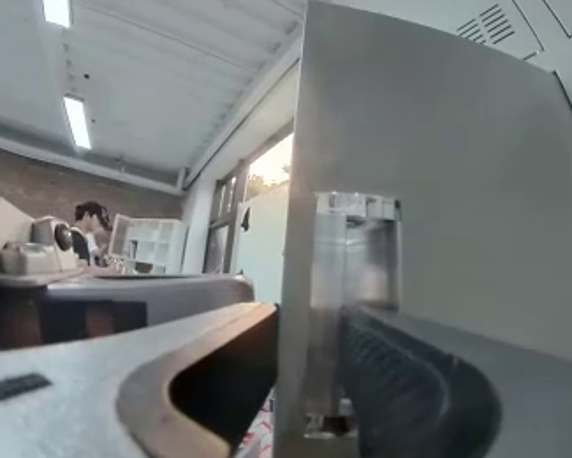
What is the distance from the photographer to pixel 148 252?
3778 mm

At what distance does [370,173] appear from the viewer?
12.5 centimetres

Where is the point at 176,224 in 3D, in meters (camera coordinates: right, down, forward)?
(-1.588, -0.037, 3.817)

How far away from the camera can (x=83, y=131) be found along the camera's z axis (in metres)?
2.593

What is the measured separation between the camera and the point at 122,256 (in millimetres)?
3938

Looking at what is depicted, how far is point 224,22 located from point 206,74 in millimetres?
638

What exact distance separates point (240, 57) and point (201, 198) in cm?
232.6

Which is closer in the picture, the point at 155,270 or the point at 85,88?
the point at 85,88

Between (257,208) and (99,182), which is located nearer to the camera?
(257,208)

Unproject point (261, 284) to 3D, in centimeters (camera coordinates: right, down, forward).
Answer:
(-21.2, 47.5, 230.7)

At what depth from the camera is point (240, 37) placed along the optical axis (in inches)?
67.44

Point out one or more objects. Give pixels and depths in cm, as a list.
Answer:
- latch (352, 240): 12.4 cm

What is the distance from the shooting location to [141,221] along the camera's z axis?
3.955 meters

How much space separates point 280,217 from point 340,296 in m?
2.088

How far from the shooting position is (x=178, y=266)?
147.91 inches

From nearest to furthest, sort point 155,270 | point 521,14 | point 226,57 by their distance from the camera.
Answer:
point 521,14 < point 226,57 < point 155,270

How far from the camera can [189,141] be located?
340.5 cm

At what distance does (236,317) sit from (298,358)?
3.7 cm
